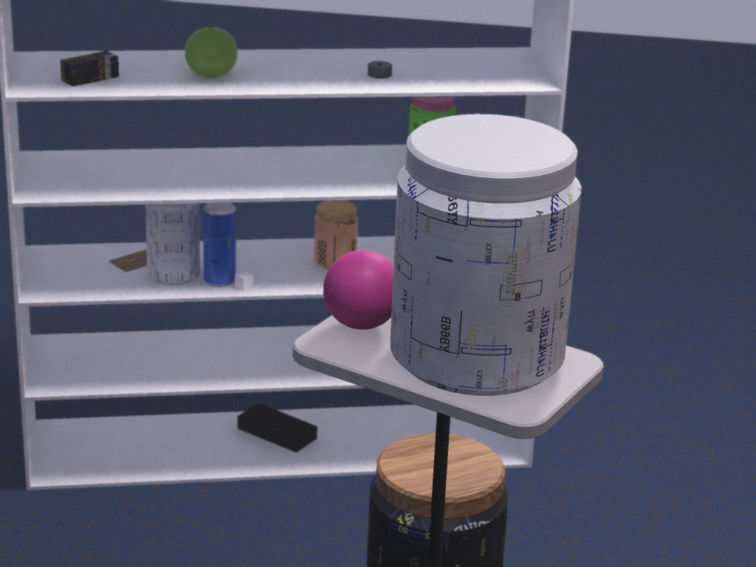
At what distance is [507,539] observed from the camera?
2711mm

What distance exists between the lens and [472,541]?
98.6 cm

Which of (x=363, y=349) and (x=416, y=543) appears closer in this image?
(x=363, y=349)

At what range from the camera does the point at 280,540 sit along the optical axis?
268.5 cm

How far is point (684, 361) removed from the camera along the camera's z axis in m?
3.29

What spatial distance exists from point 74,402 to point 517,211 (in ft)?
7.91

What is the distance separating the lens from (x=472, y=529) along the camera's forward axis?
0.98m

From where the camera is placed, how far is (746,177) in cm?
419.2

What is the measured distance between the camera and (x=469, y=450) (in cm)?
102.2

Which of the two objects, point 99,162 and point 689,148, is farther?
point 689,148

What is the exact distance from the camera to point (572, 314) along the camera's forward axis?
345.7 cm

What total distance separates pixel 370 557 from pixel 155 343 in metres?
1.92

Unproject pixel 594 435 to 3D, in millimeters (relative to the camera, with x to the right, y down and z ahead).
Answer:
(393, 277, 3018)

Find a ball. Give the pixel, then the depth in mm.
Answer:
(359, 289), 815 mm

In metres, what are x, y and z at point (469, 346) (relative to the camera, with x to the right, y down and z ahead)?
(0.042, 0.029, 0.765)

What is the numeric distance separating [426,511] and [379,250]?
1.90m

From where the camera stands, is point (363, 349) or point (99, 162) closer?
point (363, 349)

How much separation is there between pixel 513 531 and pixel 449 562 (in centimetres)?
177.0
